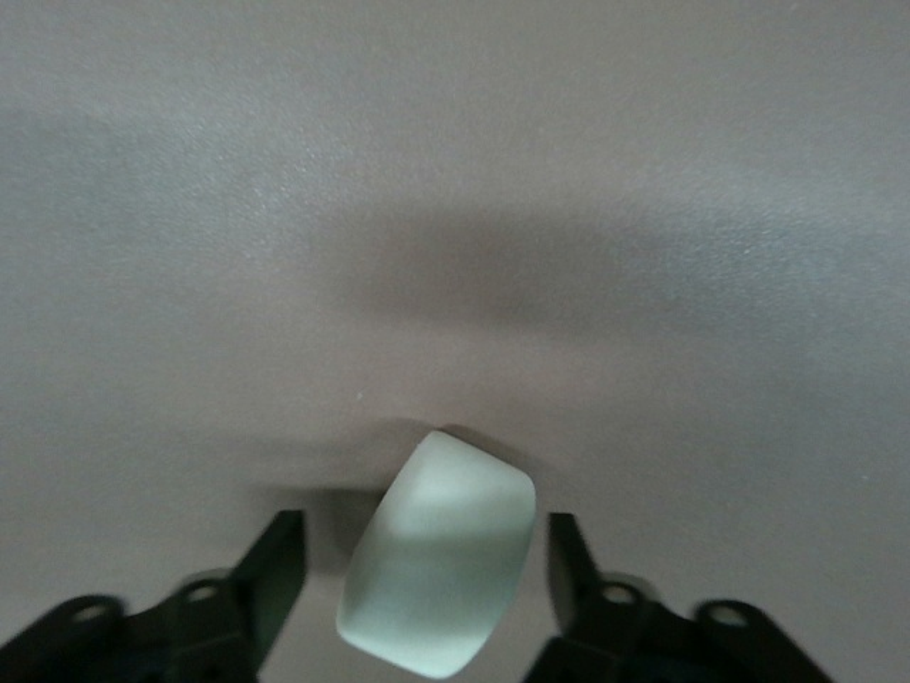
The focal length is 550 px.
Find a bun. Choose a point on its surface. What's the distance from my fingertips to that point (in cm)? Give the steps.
Where the fingertips would meet: pixel (424, 556), depth ≈ 16.4 cm
Bun: pixel (438, 571), depth ≈ 13.9 cm
Forward = object depth - fingertip depth = 13.9 - 16.4 = -2.5 cm
Right of the fingertips ≈ 0.5 cm
Down from the fingertips ≈ -0.6 cm
Straight-line distance = sqrt(forward^2 + right^2 + down^2) = sqrt((-2.5)^2 + 0.5^2 + (-0.6)^2) = 2.6 cm
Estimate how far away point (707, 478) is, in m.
0.162
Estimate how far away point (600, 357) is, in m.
0.153
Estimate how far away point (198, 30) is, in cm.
13.2
